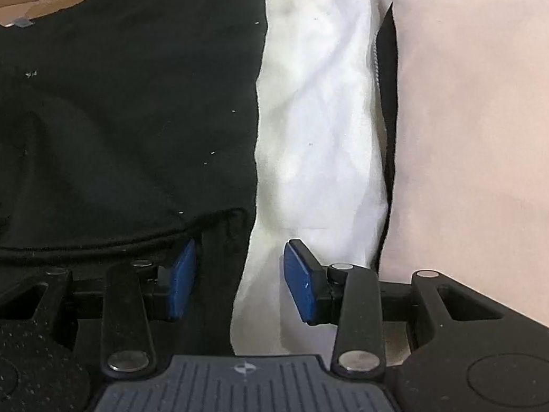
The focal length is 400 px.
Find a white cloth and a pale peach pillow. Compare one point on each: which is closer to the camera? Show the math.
White cloth: pixel (320, 92), depth ~ 20.1 cm
Pale peach pillow: pixel (516, 113), depth ~ 12.5 cm
Depths: 12.5 < 20.1
Closer to the camera: pale peach pillow
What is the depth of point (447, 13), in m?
0.164
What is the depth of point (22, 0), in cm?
48.9
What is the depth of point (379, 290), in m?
0.083
